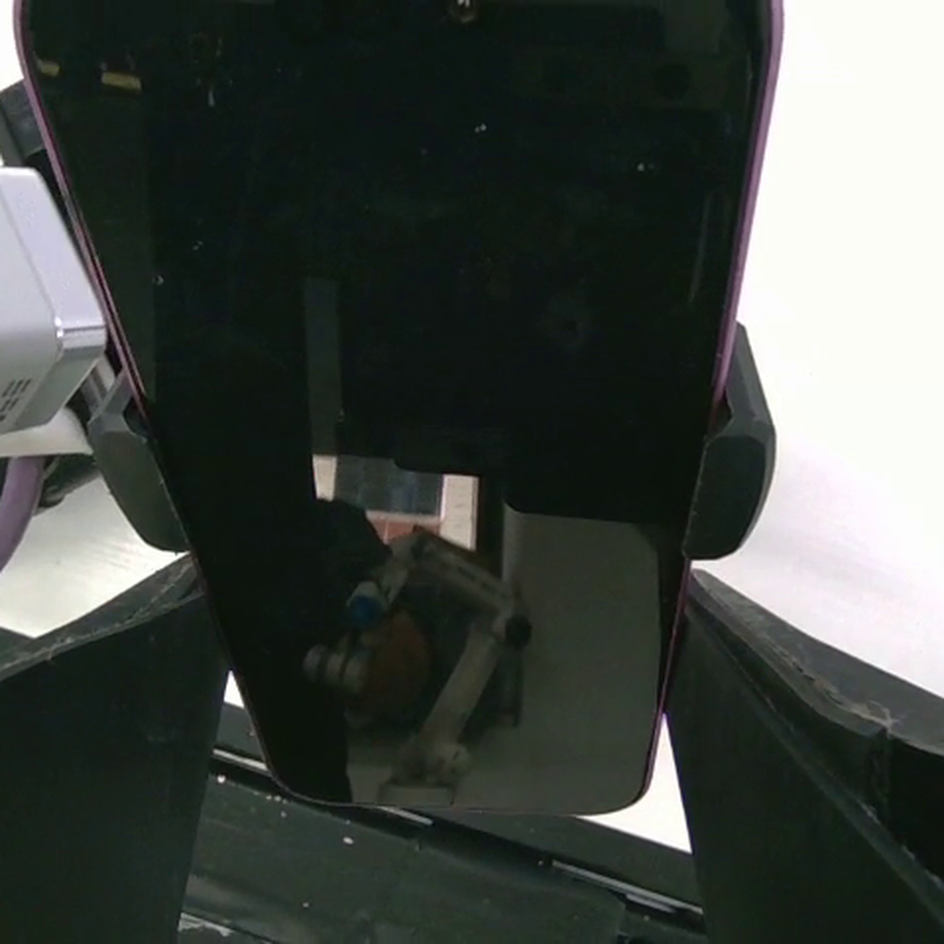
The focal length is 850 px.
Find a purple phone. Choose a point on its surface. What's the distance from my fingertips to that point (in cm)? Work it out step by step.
Where the fingertips would meet: at (445, 572), depth ≈ 14.9 cm
Purple phone: at (412, 195), depth ≈ 8.5 cm
Ahead = object depth − fingertip depth = 8.5 − 14.9 = -6.4 cm
Right of the fingertips ≈ -0.2 cm
Down from the fingertips ≈ -4.6 cm
Total distance = √(ahead² + right² + down²) = √((-6.4)² + (-0.2)² + (-4.6)²) = 7.9 cm
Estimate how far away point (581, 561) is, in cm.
11.7
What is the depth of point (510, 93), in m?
0.08
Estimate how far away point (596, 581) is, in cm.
11.9
